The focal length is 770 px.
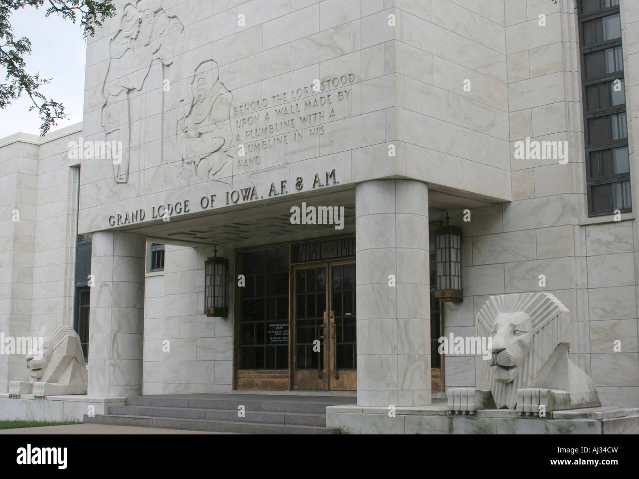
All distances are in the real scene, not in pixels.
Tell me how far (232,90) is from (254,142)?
1.20 m

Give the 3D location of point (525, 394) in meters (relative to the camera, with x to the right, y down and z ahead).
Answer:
(2.40, 1.80, 8.97)

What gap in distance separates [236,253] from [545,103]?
7814mm

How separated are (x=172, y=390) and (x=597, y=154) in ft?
37.0

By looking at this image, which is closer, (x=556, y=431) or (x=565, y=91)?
(x=556, y=431)

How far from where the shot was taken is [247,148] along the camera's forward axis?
13.4m

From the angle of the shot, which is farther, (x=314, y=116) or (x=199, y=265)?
(x=199, y=265)

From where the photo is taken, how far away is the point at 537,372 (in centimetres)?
916

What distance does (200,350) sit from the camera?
18023mm

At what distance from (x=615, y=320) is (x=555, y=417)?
3.92m

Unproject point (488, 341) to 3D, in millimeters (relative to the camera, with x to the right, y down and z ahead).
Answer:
(2116, 1284, 9647)

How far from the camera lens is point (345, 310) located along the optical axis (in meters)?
15.3

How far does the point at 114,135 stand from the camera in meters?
16.2

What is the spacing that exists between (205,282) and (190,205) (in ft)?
12.6

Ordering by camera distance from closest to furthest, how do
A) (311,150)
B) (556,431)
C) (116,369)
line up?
(556,431)
(311,150)
(116,369)

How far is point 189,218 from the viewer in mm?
14657

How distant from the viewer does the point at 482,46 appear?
1307cm

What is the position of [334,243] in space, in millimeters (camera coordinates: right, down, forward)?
(297, 77, 15743)

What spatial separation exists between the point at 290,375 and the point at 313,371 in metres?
0.60

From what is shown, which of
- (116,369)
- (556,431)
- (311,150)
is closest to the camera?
(556,431)

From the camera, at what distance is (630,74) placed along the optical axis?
482 inches

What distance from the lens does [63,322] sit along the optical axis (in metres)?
23.0

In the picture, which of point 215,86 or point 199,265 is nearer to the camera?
point 215,86
